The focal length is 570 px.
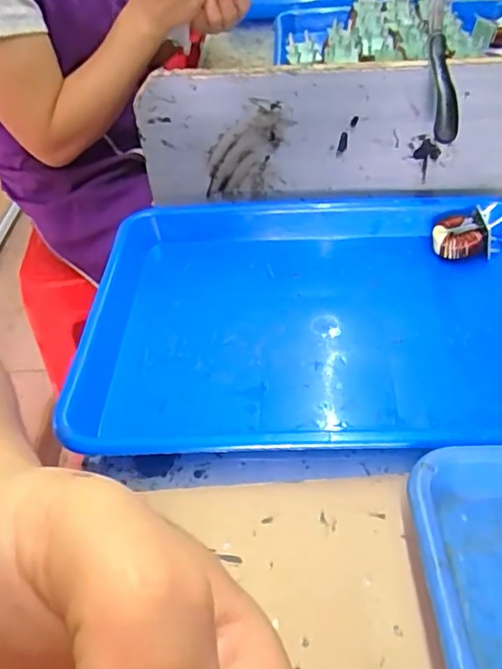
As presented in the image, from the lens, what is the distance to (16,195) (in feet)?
2.875

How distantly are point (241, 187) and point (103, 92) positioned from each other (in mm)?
348

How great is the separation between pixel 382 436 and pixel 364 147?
0.270 m

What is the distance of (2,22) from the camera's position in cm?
65.6

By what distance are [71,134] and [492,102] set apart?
0.523 m

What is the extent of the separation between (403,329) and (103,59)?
0.549 m

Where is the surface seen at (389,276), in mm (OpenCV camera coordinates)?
(110, -46, 453)

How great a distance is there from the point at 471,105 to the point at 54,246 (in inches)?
25.09

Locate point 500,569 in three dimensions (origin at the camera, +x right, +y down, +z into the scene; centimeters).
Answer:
(13.0, 12.2, 28.1)

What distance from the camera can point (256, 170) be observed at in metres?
0.504

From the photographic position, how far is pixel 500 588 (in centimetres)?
27.6

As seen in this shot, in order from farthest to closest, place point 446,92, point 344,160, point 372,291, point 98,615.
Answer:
point 344,160 → point 372,291 → point 446,92 → point 98,615

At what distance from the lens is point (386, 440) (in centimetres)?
31.4

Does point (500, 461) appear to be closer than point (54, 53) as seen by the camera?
Yes

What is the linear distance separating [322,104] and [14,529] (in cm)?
42.7

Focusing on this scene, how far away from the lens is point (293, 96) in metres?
0.454

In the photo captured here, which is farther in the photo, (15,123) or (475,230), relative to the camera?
(15,123)

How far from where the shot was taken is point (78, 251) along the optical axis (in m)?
0.891

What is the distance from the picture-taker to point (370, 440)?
316 millimetres

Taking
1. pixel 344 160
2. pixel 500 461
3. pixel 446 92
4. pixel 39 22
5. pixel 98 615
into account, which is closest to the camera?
pixel 98 615

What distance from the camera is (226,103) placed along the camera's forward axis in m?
0.468

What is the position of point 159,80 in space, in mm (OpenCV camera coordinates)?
(-68, -192, 457)
